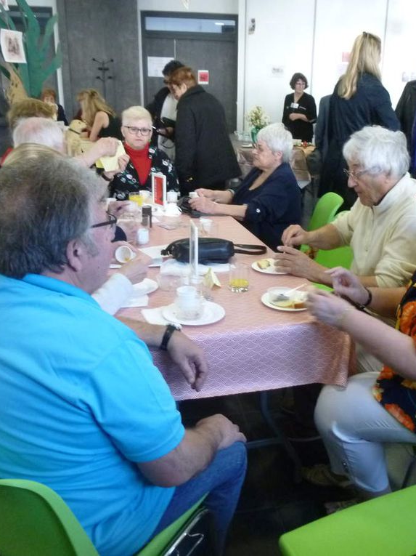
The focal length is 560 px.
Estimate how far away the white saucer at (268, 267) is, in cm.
203.3
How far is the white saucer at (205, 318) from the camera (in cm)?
160.3
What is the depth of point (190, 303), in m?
1.57
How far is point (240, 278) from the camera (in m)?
1.94
